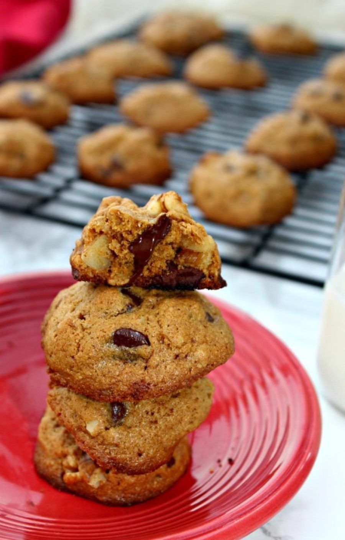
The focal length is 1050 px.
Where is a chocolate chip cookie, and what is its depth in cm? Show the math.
Position in the image: (131, 340)
Endpoints: (42, 342), (232, 340)
Apparent size = √((232 − 42)² + (342 − 340)²) = 190 px
Real size ≈ 6.3 cm
Distance = focal length × real size / apparent size = 1050 × 6.3 / 190 = 34.8 cm
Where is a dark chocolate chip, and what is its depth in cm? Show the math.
Position in the image: (148, 244)
Endpoints: (128, 283), (166, 214)
Apparent size = √((166 − 128)² + (283 − 214)²) = 79 px
Real size ≈ 2.6 cm
Distance = focal length × real size / apparent size = 1050 × 2.6 / 79 = 34.6 cm
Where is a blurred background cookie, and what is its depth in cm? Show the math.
Position in the image: (242, 189)
Endpoints: (190, 179), (294, 200)
Apparent size = √((294 − 190)² + (200 − 179)²) = 106 px
Real size ≈ 6.2 cm
Distance = focal length × real size / apparent size = 1050 × 6.2 / 106 = 61.4 cm
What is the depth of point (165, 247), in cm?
34.6
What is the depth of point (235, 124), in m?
0.787
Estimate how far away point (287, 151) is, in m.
0.691
